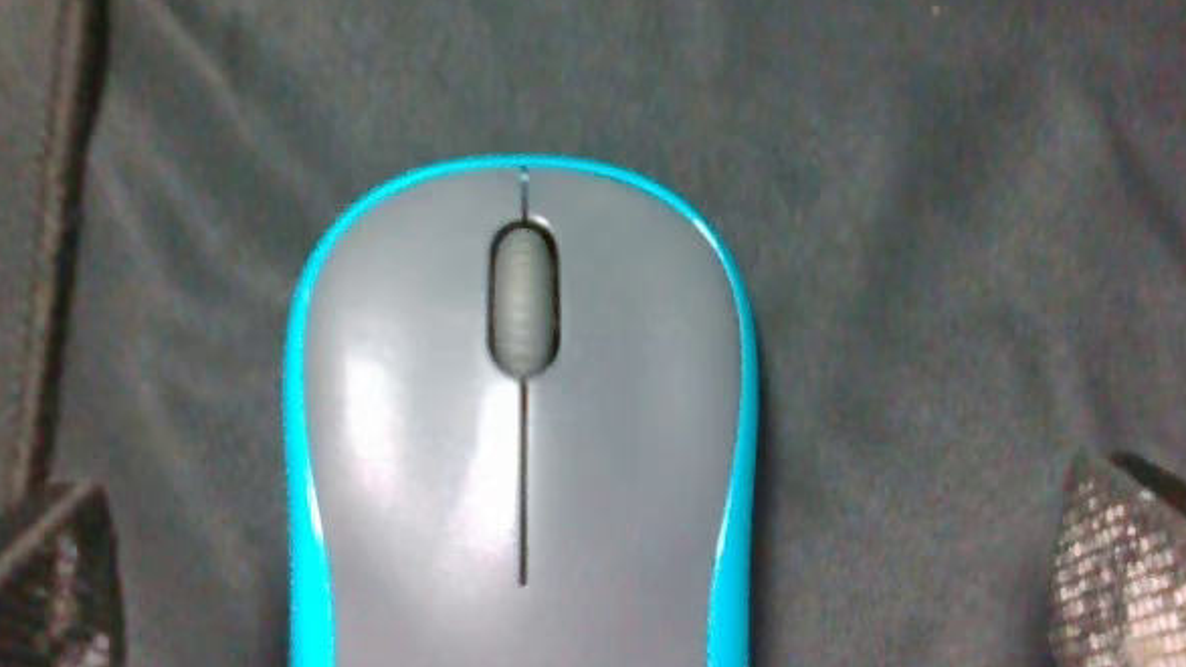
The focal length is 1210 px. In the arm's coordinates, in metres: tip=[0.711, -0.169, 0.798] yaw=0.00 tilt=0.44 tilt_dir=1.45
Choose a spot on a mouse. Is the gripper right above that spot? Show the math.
Mouse: pixel (524, 362)
Spot straight below the gripper: (596, 533)
Offset right in the image ≈ -0.007 m
Offset up in the image ≈ 0.017 m
Image right, in the arm's axes = (cos(yaw), sin(yaw)) = (cos(0.00), sin(0.00)) = (1.000, 0.000)
Image up, in the arm's axes = (-sin(yaw), cos(yaw)) = (0.000, 1.000)
Move = offset right × image right + offset up × image up = -0.007 × (1.000, 0.000) + 0.017 × (0.000, 1.000) = (-0.007, 0.017) m
New position = tip + move = (0.711, -0.169) + (-0.007, 0.017) = (0.704, -0.152) m
Length of the move = √((-0.007)² + 0.017²) = 0.018 m
Lined up (within 0.02 m)? 0.018 < 0.02, so yes
